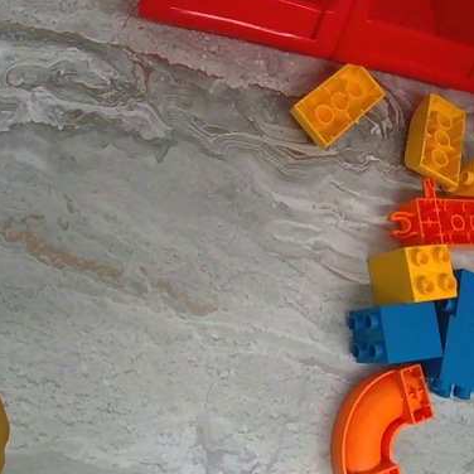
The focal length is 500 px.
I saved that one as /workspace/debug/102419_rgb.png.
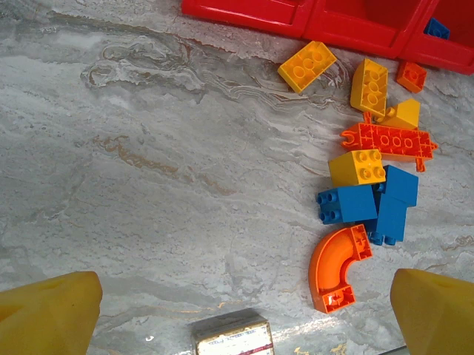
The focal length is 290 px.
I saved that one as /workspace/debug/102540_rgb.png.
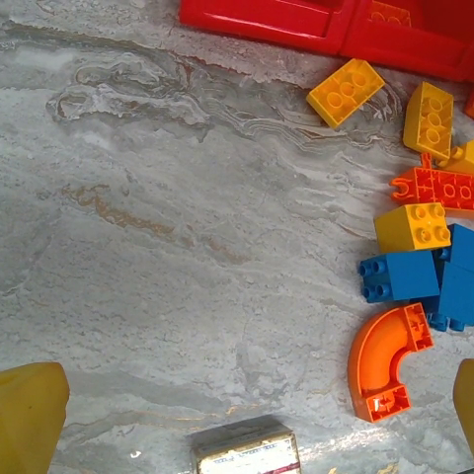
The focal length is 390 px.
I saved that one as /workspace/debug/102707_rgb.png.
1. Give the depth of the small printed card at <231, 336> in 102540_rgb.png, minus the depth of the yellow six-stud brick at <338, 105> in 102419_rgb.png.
-9.7 centimeters
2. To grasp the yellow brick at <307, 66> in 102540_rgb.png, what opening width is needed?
3.2 centimeters
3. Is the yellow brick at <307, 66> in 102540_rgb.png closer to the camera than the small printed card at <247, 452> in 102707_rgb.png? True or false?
false
